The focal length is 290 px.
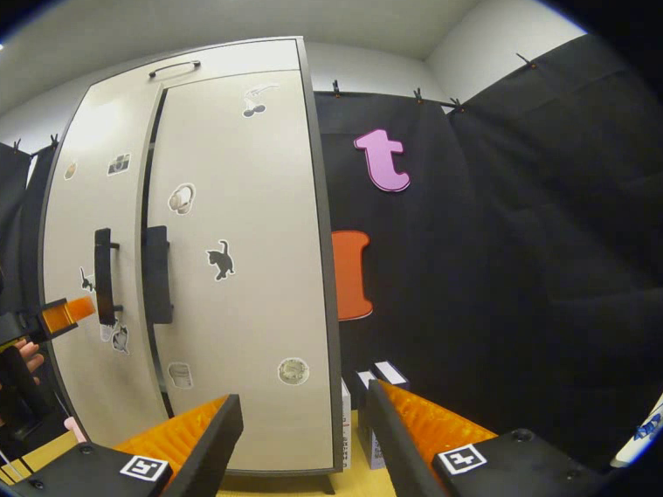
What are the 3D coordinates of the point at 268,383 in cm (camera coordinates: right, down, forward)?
(-7.9, 20.2, 32.2)

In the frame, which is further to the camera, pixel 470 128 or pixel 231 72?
pixel 470 128

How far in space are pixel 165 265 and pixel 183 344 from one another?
0.122 meters

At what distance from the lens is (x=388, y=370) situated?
51.9 cm

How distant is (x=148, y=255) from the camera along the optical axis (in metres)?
0.289

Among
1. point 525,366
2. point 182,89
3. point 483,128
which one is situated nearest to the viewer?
point 182,89

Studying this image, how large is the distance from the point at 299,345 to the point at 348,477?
0.456m

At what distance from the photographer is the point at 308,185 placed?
1.234ft

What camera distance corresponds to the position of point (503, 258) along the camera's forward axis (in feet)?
2.709

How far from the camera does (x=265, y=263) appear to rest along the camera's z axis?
0.345 meters

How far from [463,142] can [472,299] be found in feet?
2.182

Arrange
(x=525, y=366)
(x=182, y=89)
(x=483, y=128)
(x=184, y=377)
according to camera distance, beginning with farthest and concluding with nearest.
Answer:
1. (x=483, y=128)
2. (x=525, y=366)
3. (x=182, y=89)
4. (x=184, y=377)

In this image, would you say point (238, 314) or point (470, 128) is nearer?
point (238, 314)

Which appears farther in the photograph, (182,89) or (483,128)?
(483,128)

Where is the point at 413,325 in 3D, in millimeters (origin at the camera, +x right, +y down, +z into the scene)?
(271, 273, 845)

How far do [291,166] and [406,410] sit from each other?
356mm

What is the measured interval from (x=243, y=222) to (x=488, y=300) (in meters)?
0.887

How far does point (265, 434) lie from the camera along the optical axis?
310 mm

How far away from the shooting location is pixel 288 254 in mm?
353

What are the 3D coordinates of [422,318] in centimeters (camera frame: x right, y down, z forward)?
(30.0, 24.9, 85.0)

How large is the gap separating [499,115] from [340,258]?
2.769 feet

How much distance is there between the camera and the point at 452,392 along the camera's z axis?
32.90 inches

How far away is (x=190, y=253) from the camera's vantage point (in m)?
0.328
